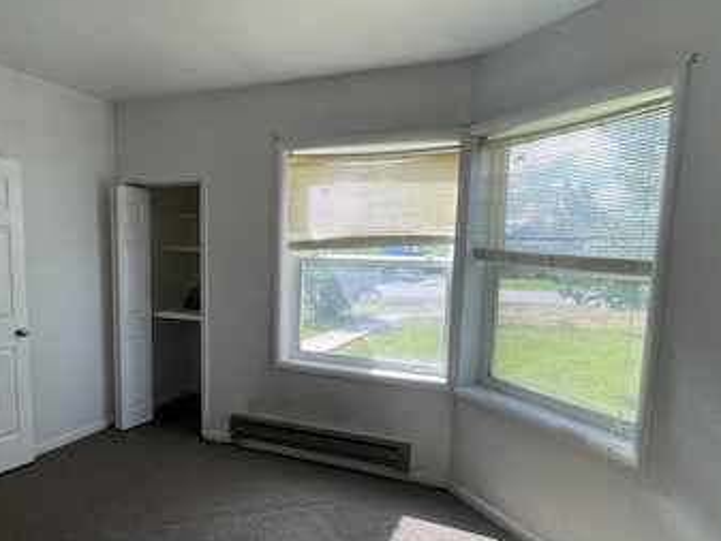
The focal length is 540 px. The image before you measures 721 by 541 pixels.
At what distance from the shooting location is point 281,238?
3.56 m

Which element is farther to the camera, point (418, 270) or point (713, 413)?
point (418, 270)

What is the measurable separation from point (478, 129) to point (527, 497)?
190cm

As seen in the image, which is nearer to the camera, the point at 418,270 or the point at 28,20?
the point at 28,20

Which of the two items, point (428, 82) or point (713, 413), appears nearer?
point (713, 413)

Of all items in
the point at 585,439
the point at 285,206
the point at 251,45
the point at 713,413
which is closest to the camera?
the point at 713,413

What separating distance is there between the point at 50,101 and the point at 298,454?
9.53ft

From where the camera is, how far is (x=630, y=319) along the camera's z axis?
2.44 m

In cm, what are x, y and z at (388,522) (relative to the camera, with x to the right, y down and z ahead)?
(13, 136, 281)

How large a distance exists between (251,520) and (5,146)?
2694 mm

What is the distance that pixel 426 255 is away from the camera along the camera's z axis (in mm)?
3344

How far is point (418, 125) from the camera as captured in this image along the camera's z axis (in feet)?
10.8

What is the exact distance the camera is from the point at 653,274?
2262mm

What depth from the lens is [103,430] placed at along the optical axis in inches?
149

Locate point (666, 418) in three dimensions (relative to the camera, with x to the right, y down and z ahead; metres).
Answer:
(1.11, 0.58, 2.21)

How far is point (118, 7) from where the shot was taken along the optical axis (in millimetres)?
2358

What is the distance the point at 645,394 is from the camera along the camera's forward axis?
2264 mm

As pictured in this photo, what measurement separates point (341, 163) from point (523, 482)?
2.10 m

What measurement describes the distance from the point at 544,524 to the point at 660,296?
47.6 inches

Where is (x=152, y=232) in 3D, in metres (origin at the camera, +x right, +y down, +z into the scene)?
(-1.78, -0.31, 4.33)

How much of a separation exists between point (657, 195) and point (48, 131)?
3426mm

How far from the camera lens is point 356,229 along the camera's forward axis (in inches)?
137

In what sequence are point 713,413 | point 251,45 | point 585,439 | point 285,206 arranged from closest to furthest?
point 713,413
point 585,439
point 251,45
point 285,206
